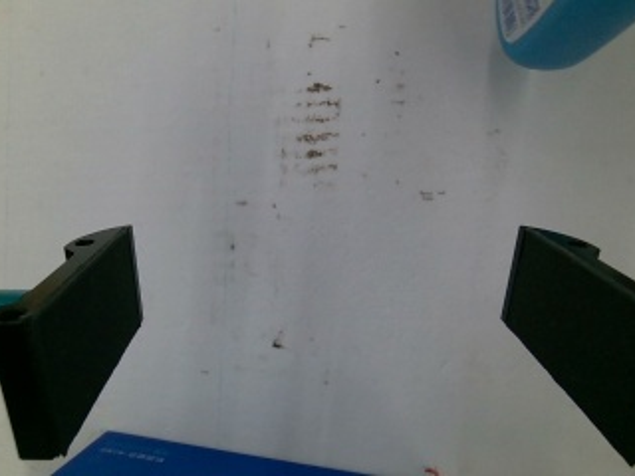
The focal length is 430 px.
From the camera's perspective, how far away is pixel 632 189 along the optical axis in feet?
0.93

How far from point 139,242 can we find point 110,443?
0.489 ft

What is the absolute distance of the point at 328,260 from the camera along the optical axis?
300mm

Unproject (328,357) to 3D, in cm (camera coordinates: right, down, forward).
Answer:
(0.7, 8.4, 30.2)

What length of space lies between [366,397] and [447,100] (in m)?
0.21

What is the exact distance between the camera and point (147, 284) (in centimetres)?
31.2

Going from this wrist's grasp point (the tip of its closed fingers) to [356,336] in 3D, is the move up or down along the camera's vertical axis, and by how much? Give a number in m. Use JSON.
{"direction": "down", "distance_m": 0.060}

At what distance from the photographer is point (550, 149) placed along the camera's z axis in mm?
286

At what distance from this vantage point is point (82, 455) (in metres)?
0.28

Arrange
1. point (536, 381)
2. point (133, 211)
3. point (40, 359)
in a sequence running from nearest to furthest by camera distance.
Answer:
1. point (40, 359)
2. point (536, 381)
3. point (133, 211)

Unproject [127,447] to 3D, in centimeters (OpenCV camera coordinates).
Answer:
(-13.8, 15.2, 30.1)

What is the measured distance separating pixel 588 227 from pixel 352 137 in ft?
0.53

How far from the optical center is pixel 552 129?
285mm

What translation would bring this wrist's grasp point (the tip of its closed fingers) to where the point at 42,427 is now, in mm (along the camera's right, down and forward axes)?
(-46, 24, -47)

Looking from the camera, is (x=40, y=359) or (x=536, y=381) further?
(x=536, y=381)

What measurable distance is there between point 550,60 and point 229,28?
0.20 m

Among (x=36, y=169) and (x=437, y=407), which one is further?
(x=36, y=169)

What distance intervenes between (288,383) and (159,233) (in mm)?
144

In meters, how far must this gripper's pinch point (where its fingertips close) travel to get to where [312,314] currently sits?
0.19

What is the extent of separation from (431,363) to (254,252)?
14.2cm

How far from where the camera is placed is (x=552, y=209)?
287 mm

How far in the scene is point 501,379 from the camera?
293mm

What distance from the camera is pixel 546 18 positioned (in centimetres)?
20.0

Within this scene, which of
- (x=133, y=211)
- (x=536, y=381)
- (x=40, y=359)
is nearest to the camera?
(x=40, y=359)

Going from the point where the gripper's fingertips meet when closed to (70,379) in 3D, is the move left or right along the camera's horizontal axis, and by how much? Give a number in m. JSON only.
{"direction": "left", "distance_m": 0.044}

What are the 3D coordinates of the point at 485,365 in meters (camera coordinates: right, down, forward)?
(0.110, 0.085, 0.293)
